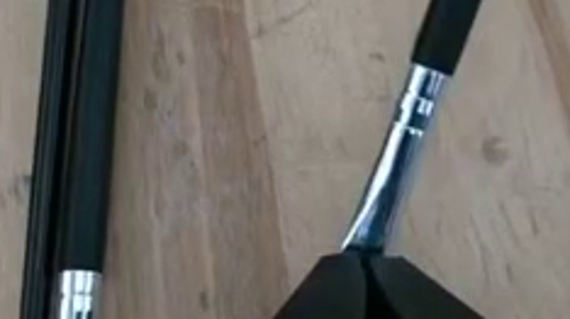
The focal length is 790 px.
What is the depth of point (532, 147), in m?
0.11
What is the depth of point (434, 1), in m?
0.11
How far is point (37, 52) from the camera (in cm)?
11.9
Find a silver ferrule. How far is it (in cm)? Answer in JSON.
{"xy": [383, 203], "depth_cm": 10.6}
